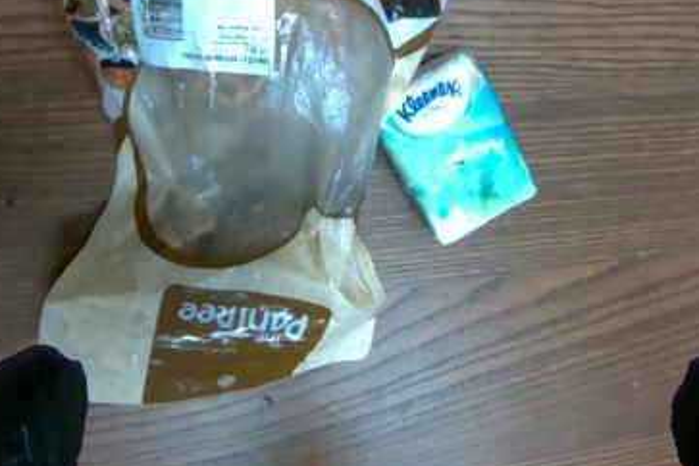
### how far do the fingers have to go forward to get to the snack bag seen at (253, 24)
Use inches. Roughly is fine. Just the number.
6

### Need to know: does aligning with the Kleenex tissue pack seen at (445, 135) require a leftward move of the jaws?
no

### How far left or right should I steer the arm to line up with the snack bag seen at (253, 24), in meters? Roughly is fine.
left 0.04

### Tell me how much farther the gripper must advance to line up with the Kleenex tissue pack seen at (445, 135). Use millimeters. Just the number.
180

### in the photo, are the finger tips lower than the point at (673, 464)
no

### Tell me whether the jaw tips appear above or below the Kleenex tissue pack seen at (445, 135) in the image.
below

